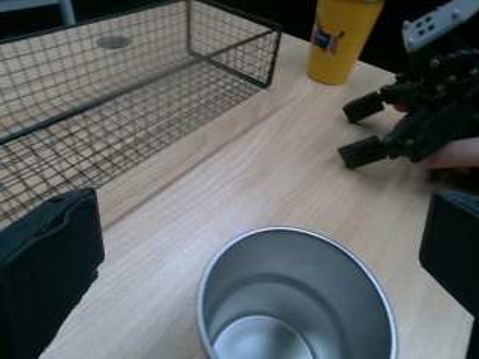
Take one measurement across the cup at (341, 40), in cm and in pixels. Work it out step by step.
Physical span ≈ 6.8 cm
Edge pixels: (311, 35), (364, 44)
Apparent span = √((364 - 311)² + (44 - 35)²) = 54 px
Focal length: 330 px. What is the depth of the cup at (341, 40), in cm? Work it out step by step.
Distance from the camera = focal length · physical span / apparent span = 330 · 6.8 / 54 = 41.6 cm
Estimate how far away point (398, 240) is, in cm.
26.5
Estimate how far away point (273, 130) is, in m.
0.356
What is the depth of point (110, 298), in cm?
20.8
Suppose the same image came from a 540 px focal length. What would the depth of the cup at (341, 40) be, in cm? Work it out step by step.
Distance from the camera = focal length · physical span / apparent span = 540 · 6.8 / 54 = 68.0 cm
